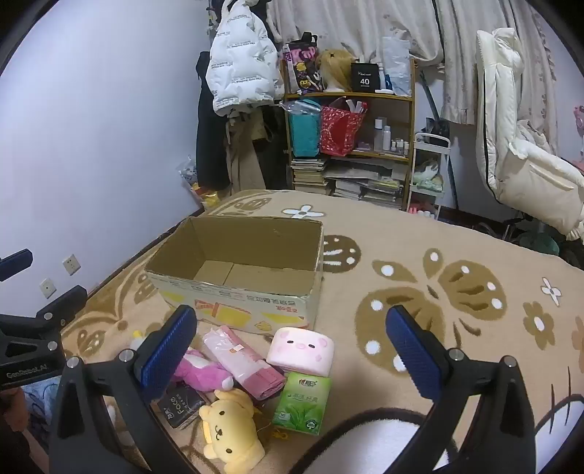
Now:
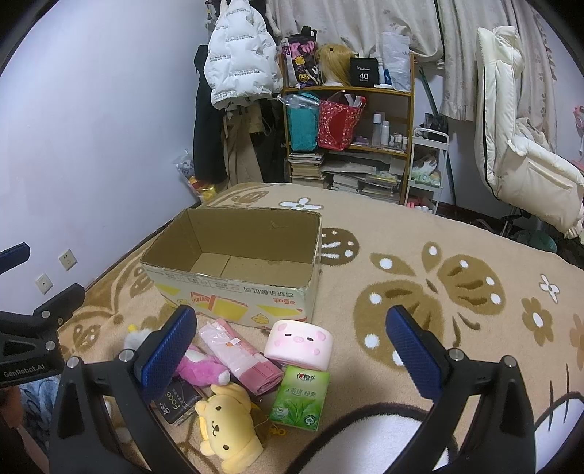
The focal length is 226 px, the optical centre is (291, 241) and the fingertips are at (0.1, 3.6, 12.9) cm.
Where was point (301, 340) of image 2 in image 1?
[303, 346]
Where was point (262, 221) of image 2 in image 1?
[265, 229]
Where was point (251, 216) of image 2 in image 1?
[254, 225]
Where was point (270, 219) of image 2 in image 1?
[272, 227]
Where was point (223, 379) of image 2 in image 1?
[227, 384]
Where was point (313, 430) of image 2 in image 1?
[315, 434]
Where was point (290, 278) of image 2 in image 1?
[293, 285]
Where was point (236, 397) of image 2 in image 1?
[239, 402]
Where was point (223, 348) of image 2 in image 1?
[226, 354]
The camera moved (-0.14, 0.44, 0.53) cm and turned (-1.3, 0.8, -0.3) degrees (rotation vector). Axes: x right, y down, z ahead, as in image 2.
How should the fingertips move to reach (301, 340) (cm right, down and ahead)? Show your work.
Match in image 1: (303, 346)
Lens distortion: small
Corrected for the turn = (303, 346) rotated by (1.3, -0.8, 0.3) degrees = (299, 340)
Disparity in x = 299 − 301 = -2 px, too small to triangulate
Depth ≈ 24.1 cm
Right of the camera ≈ 1.1 cm
Down from the camera ≈ 11.3 cm
From the fingertips = (right, down, depth) − fingertips = (1.1, 11.3, 24.1) − (0.1, 3.6, 12.9) = (1.0, 7.7, 11.2) cm
Would closing now pinch that exact spot? no
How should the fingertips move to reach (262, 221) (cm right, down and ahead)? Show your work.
Match in image 1: (265, 229)
Lens distortion: small
Corrected for the turn = (265, 229) rotated by (1.3, -0.8, 0.3) degrees = (262, 224)
Disparity in y = 224 − 221 = 3 px, too small to triangulate
Depth ≈ 36.7 cm
Right of the camera ≈ -4.8 cm
Down from the camera ≈ -3.4 cm
From the fingertips = (right, down, depth) − fingertips = (-4.8, -3.4, 36.7) − (0.1, 3.6, 12.9) = (-4.9, -7.0, 23.8) cm
Would closing now pinch that exact spot? no
